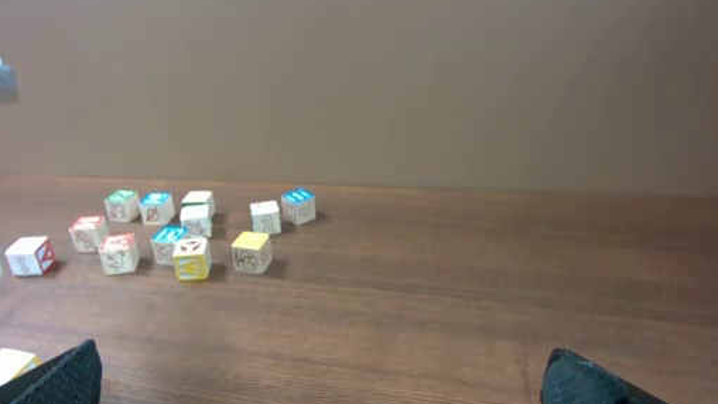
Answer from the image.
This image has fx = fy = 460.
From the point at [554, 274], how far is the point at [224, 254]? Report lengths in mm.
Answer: 329mm
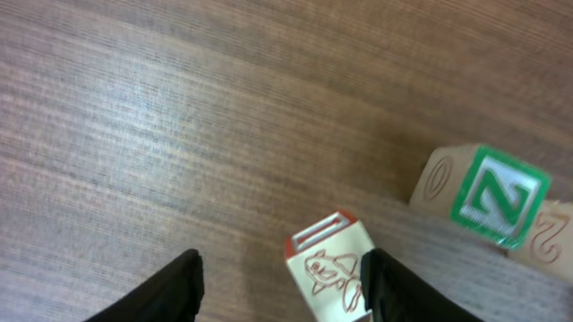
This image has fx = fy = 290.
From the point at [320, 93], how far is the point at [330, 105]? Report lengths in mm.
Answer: 8mm
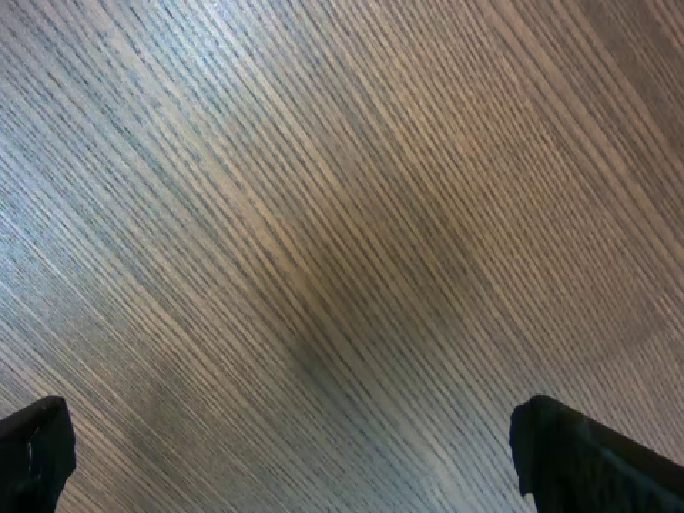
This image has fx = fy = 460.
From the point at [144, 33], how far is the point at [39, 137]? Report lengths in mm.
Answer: 44mm
